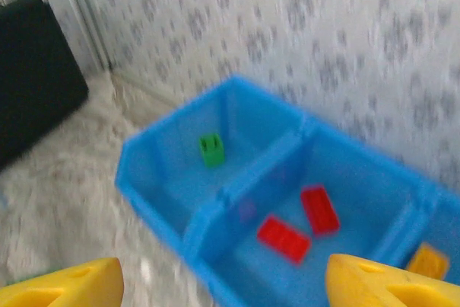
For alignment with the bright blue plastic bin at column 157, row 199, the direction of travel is left.
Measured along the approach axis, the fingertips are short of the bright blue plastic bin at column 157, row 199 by 31.1 centimetres.
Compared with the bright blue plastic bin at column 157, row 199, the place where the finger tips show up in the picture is lower.
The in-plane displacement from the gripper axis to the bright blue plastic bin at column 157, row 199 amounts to 9.7 centimetres to the left and 17.7 centimetres down.
